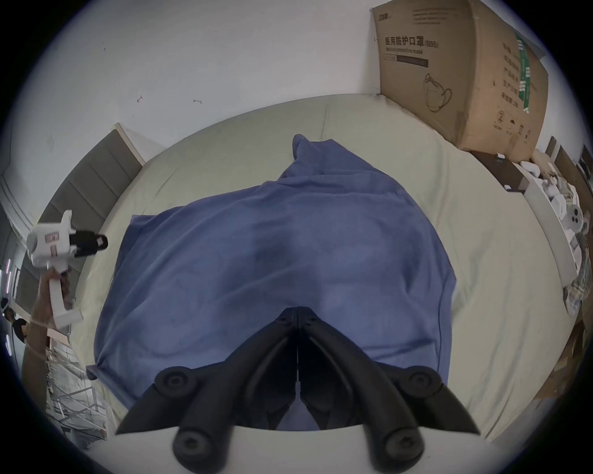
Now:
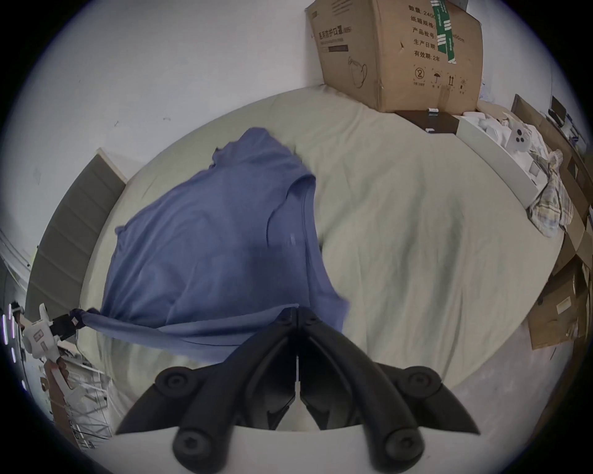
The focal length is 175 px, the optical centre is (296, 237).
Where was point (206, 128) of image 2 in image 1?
[242, 120]
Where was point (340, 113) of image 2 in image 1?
[420, 139]
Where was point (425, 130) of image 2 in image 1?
[504, 187]
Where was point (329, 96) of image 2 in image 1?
[394, 111]
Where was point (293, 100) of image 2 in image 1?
[353, 108]
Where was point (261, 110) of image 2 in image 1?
[315, 112]
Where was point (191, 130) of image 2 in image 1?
[224, 120]
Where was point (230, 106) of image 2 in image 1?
[272, 100]
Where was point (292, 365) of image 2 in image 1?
on the gripper
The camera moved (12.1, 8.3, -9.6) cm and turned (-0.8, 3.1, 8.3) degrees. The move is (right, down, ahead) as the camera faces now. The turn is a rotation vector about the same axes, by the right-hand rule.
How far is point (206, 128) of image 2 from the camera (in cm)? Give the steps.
Match in image 1: (242, 120)
Lens distortion: too large to triangulate
Depth ~ 71.3 cm
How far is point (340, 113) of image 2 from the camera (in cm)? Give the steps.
Match in image 1: (420, 139)
Lens distortion: too large to triangulate
Depth ~ 43.1 cm
